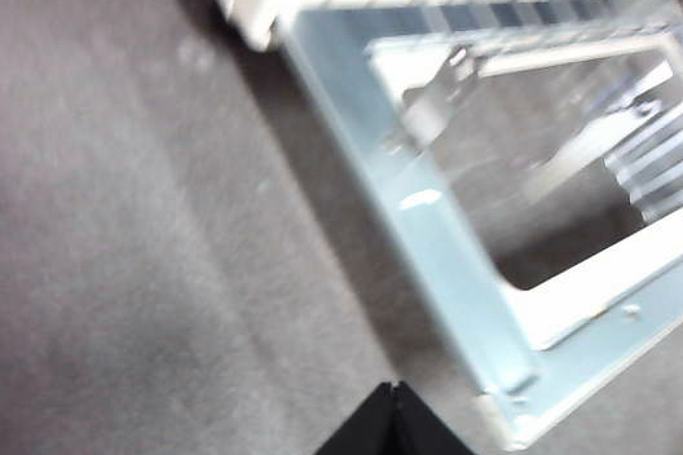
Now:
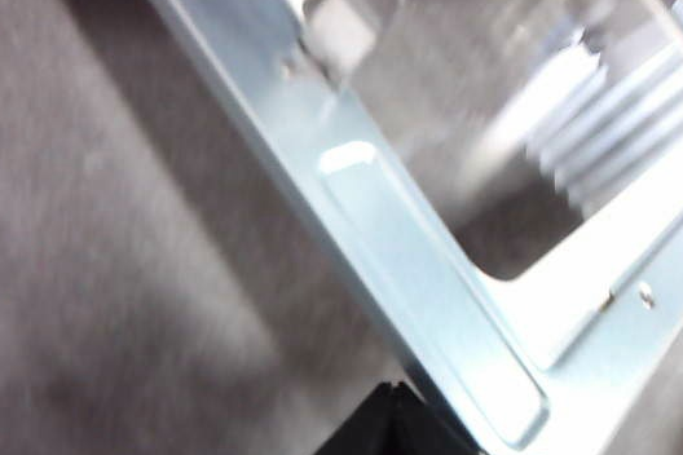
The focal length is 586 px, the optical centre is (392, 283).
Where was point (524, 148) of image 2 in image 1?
[572, 190]
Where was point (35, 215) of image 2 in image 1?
[229, 219]
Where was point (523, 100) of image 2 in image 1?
[575, 153]
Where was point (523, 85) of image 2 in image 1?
[576, 141]
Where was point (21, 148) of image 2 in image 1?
[222, 177]
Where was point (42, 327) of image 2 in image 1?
[230, 287]
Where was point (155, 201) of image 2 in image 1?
[298, 215]
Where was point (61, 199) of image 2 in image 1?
[243, 210]
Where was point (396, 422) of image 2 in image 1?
on the gripper
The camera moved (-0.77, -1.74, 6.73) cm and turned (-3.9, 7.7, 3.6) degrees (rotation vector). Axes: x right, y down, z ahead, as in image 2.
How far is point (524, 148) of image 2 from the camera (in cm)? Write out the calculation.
In image 1: (572, 190)
Lens distortion: small
Corrected for the turn = (572, 190) rotated by (3.9, -7.7, -3.6) degrees = (483, 144)
Disparity in x = 483 − 524 = -41 px
Pixels from centre = 483 − 392 = 91 px
Depth = (focal length × move right − pixels from centre × move ahead) ÷ disparity = (586 × (-0.77) − 91 × 6.73) ÷ (-41) = (-451.22 − 612.43) ÷ (-41) = -1063.65 ÷ (-41) = 25.9 cm
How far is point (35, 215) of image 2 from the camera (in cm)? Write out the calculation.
In image 1: (229, 219)
Lens distortion: small
Corrected for the turn = (229, 219) rotated by (3.9, -7.7, -3.6) degrees = (133, 188)
Disparity in x = 133 − 35 = 98 px
Pixels from centre = 133 − 392 = -259 px
Depth = (focal length × move right − pixels from centre × move ahead) ÷ disparity = (586 × (-0.77) − (-259) × 6.73) ÷ 98 = (-451.22 − (-1743.07)) ÷ 98 = 1291.85 ÷ 98 = 13.2 cm
